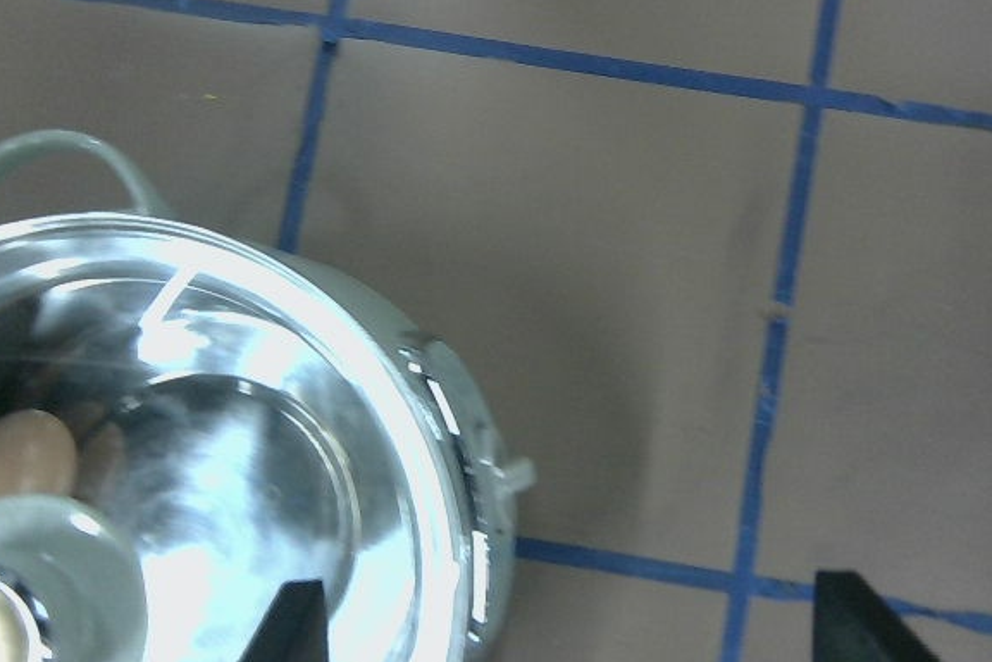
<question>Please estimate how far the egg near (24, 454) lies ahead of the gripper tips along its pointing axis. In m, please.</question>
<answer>Roughly 0.152 m ahead of the tips.</answer>
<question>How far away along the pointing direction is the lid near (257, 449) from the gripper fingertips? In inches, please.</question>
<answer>Looks like 7.1 in.</answer>
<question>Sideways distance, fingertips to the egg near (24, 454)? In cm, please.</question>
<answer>20.1 cm to the left, more or less.</answer>
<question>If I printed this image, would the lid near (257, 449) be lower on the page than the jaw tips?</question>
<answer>No.</answer>
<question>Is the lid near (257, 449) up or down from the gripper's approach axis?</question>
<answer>Move down.</answer>
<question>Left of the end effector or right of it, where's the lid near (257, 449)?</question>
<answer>Going by the photo, left.</answer>
